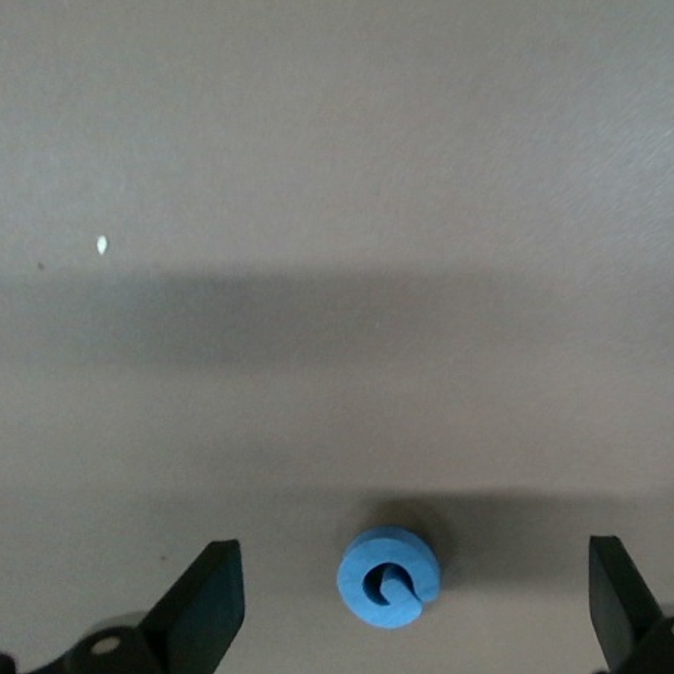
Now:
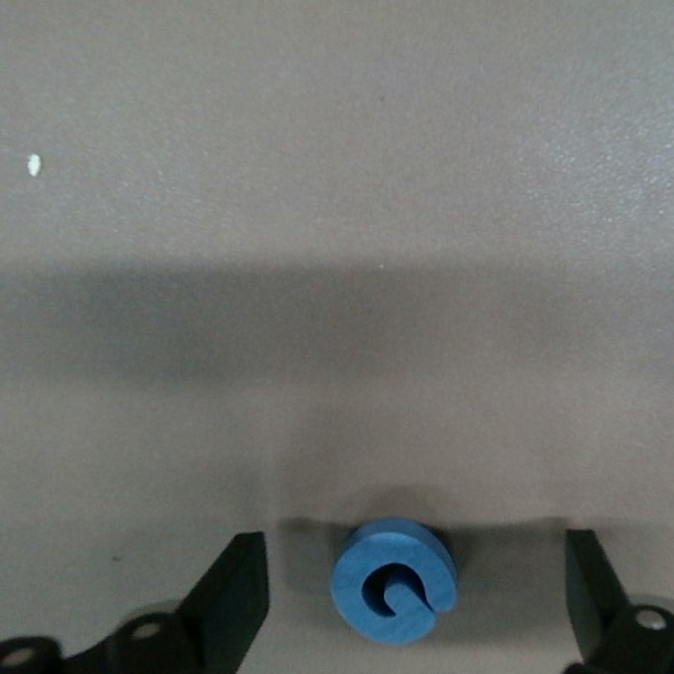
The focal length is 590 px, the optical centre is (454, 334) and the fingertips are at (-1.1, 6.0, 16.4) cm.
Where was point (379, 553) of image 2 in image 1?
[376, 554]
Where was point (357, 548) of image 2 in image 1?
[358, 550]
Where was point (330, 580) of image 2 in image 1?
[336, 572]
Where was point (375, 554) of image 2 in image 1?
[373, 555]
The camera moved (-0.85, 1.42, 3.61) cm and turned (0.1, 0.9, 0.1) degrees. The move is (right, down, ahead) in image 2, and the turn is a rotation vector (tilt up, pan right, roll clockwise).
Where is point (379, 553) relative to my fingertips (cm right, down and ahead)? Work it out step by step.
Match in image 1: (376, 554)
Lens distortion: small, but the point shifts too little to triangulate reliably
Estimated depth ≈ 14.7 cm
Right of the camera = (x - centre x) × depth / focal length = (379 - 454) × 14.7 / 590 = -1.9 cm
Down from the camera = (y - centre y) × depth / focal length = (553 - 334) × 14.7 / 590 = 5.5 cm
Offset = (right, down, depth) - fingertips = (-1.9, 5.5, 14.7) - (-1.1, 6.0, 16.4) = (-0.8, -0.5, -1.7) cm
Between the fingers? yes
